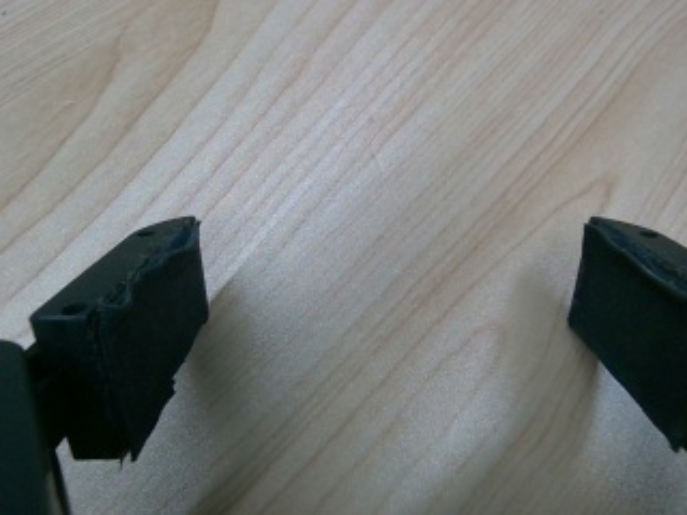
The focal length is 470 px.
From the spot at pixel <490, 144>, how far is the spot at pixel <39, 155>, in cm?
11.5 cm
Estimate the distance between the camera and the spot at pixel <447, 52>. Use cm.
13.2 cm
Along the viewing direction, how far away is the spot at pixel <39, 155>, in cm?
12.0 cm
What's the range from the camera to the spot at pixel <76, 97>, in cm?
12.8 cm
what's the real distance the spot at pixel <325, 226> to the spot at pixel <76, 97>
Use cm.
7.9 cm
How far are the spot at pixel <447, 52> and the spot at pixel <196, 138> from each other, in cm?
7.4 cm
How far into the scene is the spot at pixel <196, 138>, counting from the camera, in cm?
12.2 cm
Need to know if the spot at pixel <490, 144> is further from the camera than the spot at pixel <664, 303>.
yes
